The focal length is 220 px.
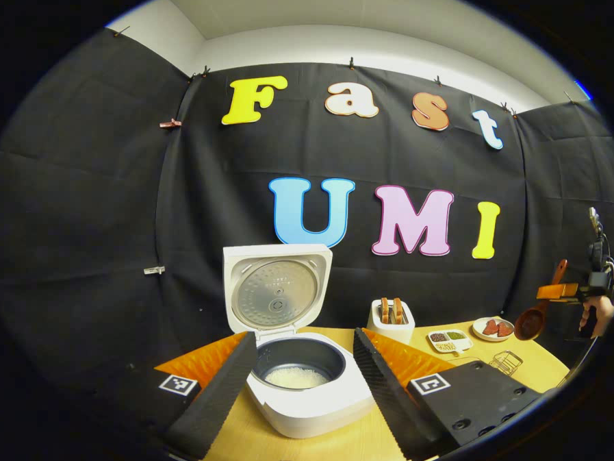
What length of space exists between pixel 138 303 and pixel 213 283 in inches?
14.15

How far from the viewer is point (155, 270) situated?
76.0 cm

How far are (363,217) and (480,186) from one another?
1.832 ft

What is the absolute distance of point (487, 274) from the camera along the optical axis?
0.702m

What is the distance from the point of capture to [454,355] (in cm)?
48.8

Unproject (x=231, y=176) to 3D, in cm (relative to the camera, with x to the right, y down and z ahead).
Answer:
(-31.1, -25.6, 84.6)

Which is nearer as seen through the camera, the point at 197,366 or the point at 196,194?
the point at 197,366

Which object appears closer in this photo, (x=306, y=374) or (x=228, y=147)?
(x=306, y=374)

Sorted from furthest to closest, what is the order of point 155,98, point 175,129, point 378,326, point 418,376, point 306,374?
point 175,129 > point 155,98 > point 378,326 > point 306,374 > point 418,376

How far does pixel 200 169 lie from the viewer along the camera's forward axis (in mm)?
833

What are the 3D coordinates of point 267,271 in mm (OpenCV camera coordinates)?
(-80, 95, 432)

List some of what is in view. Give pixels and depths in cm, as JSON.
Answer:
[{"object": "rice cooker", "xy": [307, 394], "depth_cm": 27.3}, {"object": "ribbed metal inner lid", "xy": [276, 291], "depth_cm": 45.7}, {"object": "toaster", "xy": [390, 320], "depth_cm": 57.6}]

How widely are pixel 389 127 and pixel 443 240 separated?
0.587 metres

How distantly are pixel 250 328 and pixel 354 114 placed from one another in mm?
973

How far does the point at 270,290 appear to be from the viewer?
17.65 inches

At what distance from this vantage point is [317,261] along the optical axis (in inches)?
18.93

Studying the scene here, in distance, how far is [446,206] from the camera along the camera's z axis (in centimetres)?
75.0

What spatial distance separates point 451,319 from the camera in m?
0.740
